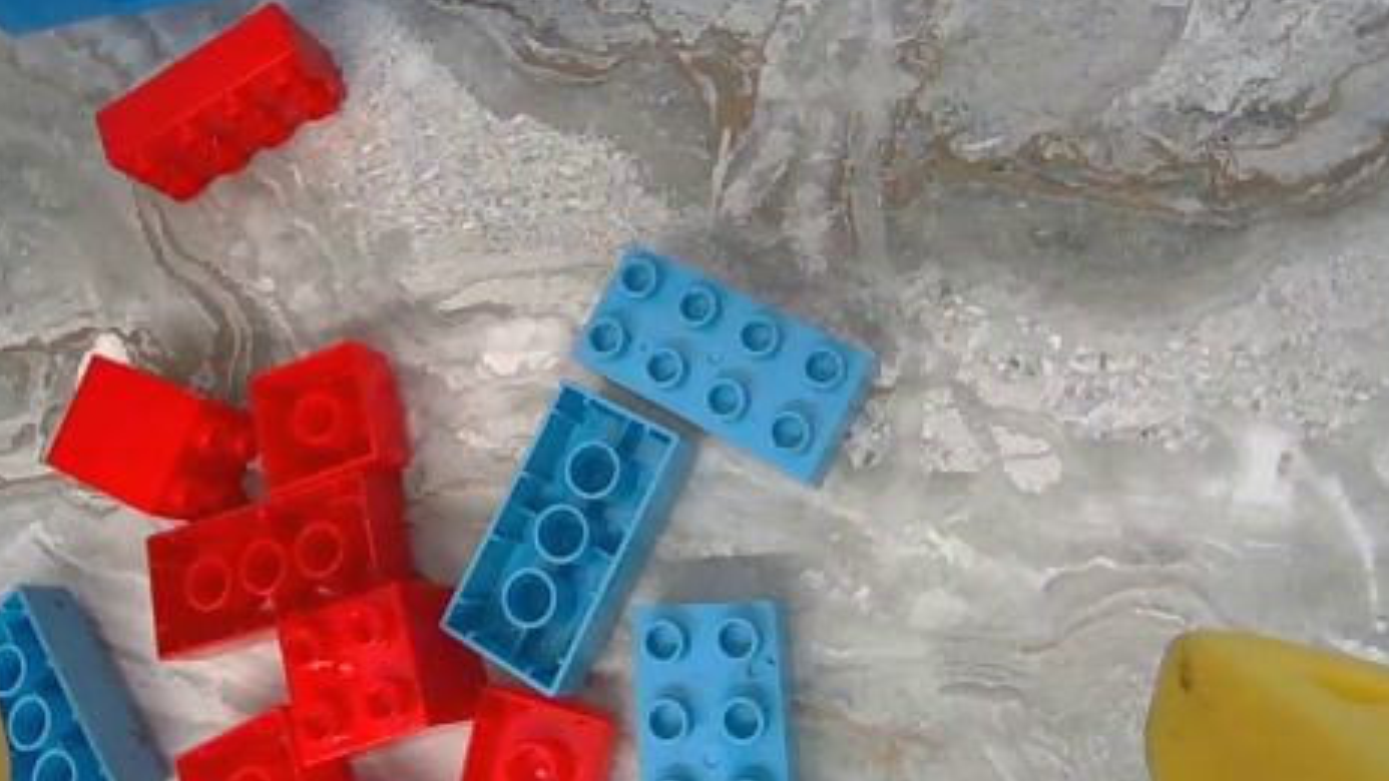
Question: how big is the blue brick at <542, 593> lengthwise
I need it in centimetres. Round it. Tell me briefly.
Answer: It comes to about 6 cm.

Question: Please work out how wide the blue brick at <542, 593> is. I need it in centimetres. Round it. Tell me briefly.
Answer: About 3 cm across.

